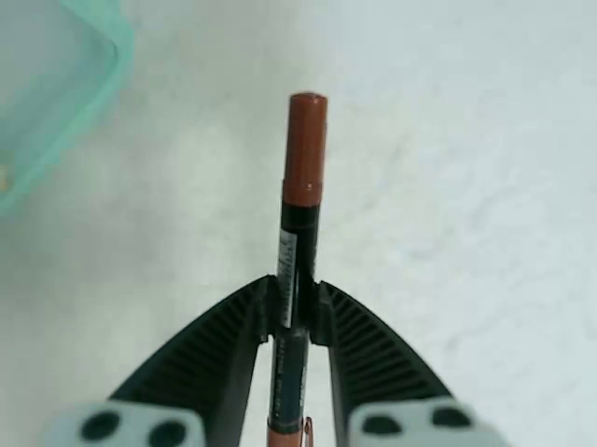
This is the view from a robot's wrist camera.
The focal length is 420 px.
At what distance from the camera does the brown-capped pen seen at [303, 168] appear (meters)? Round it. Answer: 0.11 meters
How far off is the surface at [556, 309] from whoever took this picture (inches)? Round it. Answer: 9 inches
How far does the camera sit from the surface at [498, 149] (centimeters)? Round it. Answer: 20 centimeters
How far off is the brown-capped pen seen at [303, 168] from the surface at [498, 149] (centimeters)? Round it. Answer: 13 centimeters
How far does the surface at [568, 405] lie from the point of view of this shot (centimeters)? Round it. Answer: 24 centimeters
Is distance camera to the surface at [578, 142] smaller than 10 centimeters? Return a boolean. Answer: false
